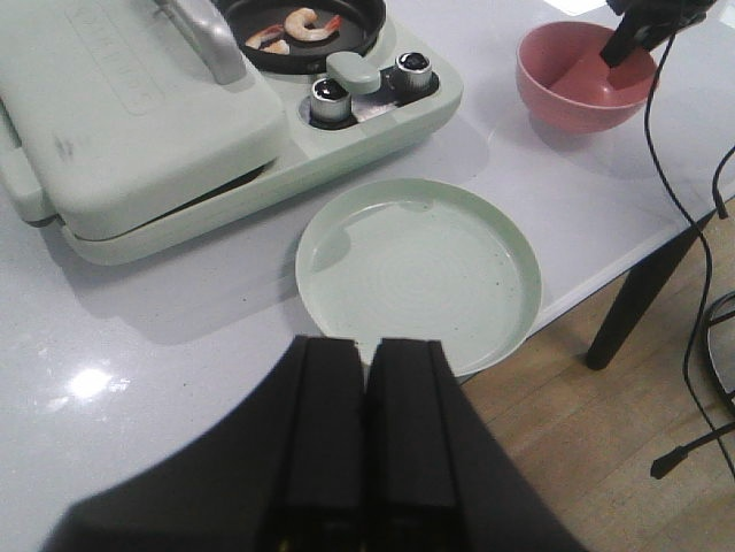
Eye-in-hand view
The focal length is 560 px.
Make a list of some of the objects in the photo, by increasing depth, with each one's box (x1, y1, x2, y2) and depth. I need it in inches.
- light green electric grill: [0, 0, 462, 264]; 14.9 in
- white plate: [296, 179, 541, 376]; 17.7 in
- shrimp: [261, 39, 291, 55]; 20.7 in
- shrimp: [284, 8, 341, 41]; 21.1 in
- shrimp: [245, 24, 284, 49]; 21.1 in
- pink bowl: [516, 21, 657, 133]; 23.0 in

